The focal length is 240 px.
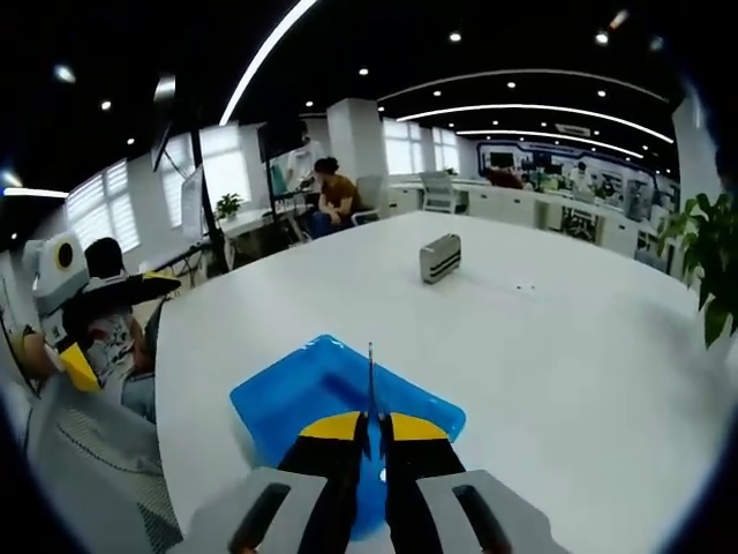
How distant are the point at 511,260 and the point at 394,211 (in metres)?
2.955

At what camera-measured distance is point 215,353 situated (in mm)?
312

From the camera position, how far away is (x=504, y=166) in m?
3.834

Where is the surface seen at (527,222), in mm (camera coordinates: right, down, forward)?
(1513, -705, 1955)

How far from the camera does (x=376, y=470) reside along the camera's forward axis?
0.521 feet

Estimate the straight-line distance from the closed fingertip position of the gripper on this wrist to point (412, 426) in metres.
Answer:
0.042

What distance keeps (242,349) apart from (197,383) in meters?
0.090

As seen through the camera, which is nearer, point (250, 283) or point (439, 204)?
point (250, 283)

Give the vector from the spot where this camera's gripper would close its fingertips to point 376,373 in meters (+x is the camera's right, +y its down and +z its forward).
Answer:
(0.000, 0.006, 0.076)

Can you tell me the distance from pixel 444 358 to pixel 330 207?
1.964 meters

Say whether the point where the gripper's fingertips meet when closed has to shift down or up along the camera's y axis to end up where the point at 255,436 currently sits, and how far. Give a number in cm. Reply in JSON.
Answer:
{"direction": "down", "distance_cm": 4.6}

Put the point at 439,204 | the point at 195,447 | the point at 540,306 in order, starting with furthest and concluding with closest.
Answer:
the point at 439,204, the point at 540,306, the point at 195,447

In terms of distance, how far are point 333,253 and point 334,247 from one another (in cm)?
5.8

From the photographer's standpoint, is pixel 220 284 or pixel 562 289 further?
pixel 220 284

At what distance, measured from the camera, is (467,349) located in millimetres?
280

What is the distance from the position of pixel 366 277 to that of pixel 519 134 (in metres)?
6.642

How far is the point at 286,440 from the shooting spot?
0.185 m

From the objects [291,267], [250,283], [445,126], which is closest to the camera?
[250,283]

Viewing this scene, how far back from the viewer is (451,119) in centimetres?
456.4

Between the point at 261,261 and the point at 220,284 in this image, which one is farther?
the point at 261,261

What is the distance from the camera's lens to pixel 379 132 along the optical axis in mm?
3381

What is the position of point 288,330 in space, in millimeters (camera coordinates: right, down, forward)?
(-127, 55, 354)

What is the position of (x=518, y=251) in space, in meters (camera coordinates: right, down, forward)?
(0.390, -0.116, 0.562)

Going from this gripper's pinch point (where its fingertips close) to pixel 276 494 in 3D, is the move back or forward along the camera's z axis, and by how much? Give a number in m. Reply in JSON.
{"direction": "back", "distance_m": 0.080}

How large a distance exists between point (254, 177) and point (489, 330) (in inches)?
171.56

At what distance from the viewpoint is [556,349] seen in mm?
247

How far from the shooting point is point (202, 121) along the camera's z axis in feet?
8.107
